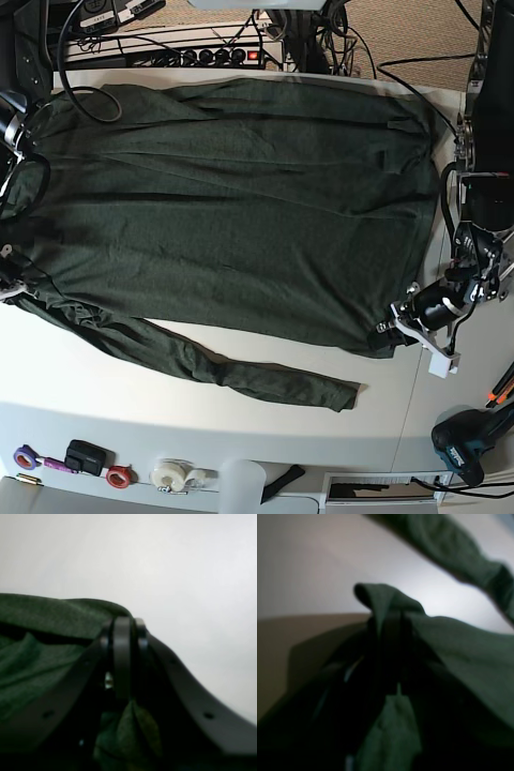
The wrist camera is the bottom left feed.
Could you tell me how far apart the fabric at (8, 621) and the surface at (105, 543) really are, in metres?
about 0.088 metres

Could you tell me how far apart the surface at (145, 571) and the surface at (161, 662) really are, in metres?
about 0.078 metres

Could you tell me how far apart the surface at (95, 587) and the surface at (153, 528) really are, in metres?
about 0.059 metres

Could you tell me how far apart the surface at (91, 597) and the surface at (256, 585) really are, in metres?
about 0.109 metres

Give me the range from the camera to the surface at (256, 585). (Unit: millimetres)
about 124 millimetres

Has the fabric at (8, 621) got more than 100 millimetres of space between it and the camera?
yes

